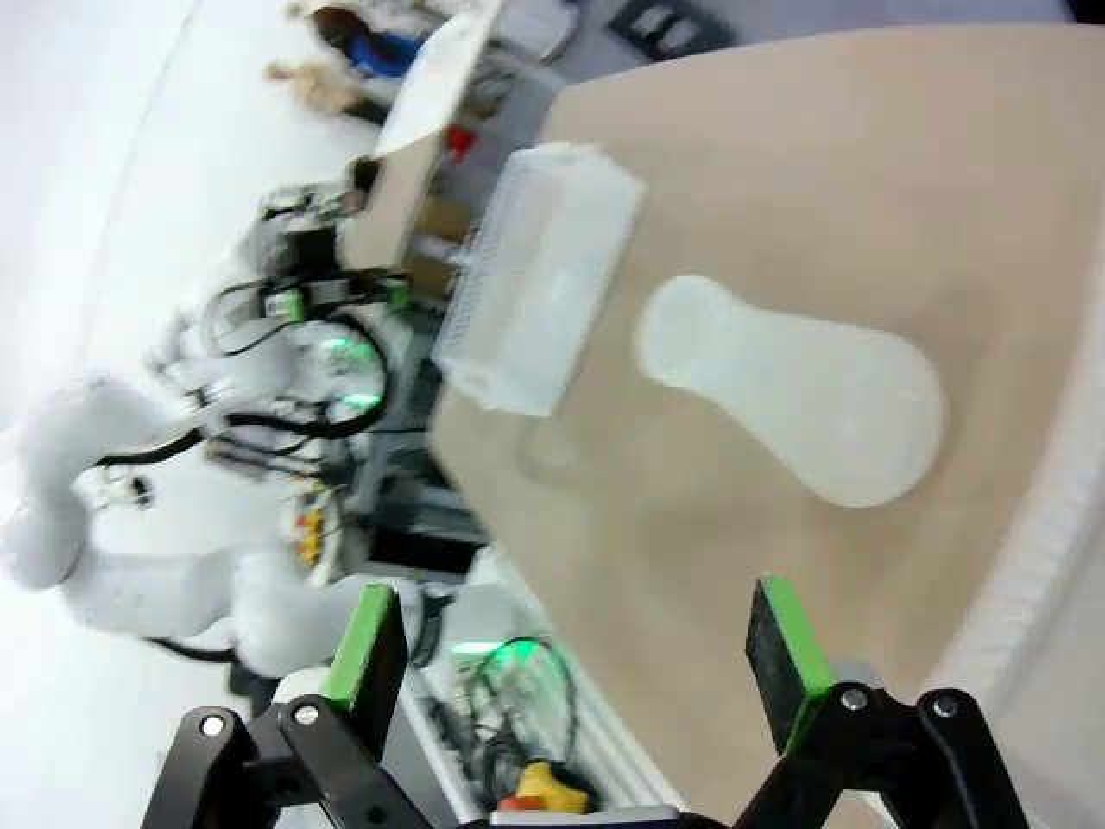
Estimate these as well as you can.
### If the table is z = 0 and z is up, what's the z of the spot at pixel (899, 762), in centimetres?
23.4

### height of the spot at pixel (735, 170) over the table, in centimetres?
0.0

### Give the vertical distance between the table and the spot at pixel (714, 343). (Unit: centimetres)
16.6

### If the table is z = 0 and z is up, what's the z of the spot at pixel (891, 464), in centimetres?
2.9

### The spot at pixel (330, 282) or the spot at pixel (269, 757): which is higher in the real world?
spot at pixel (269, 757)

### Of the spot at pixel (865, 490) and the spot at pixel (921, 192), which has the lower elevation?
spot at pixel (921, 192)

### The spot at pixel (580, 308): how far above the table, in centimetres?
1.7

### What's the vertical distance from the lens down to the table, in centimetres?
33.5

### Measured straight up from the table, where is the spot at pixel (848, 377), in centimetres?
7.5

